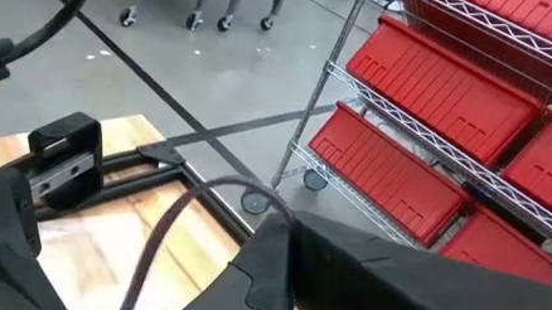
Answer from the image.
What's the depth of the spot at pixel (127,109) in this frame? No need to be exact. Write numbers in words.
two hundred ten centimetres
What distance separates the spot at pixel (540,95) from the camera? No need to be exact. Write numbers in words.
one hundred fifteen centimetres
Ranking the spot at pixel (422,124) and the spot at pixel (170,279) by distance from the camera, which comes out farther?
the spot at pixel (422,124)
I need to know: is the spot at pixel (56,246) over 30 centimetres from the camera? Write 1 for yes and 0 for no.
1
